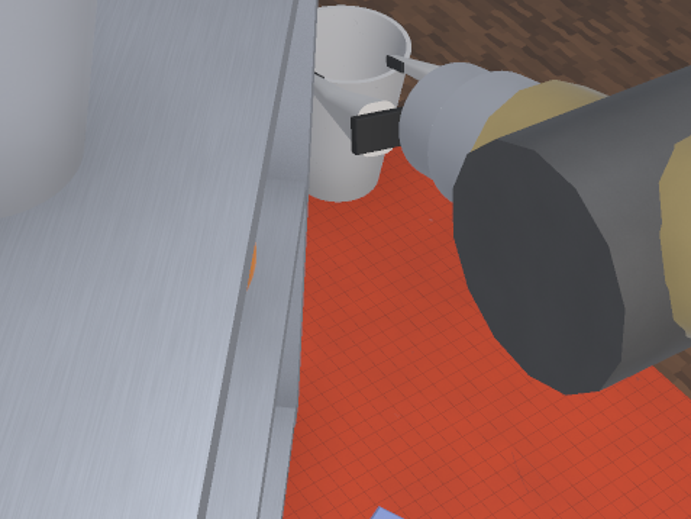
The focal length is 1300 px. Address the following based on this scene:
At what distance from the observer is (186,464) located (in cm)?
28.1

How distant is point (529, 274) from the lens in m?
0.503

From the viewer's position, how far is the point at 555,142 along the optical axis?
0.475m

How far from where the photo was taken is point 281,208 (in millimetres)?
583

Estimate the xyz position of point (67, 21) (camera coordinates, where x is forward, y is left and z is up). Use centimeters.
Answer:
(29.9, 6.4, 5.5)

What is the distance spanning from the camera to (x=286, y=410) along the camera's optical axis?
0.710 metres

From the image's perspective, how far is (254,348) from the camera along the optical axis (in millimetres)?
523

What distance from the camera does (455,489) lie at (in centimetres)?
69.8

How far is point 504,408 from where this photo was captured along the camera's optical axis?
0.740 metres

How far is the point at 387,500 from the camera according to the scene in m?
0.690

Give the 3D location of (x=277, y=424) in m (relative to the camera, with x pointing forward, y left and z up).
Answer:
(0.703, 0.037, -0.089)

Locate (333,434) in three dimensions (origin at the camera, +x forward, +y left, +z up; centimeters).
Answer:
(71.9, 0.6, -9.6)
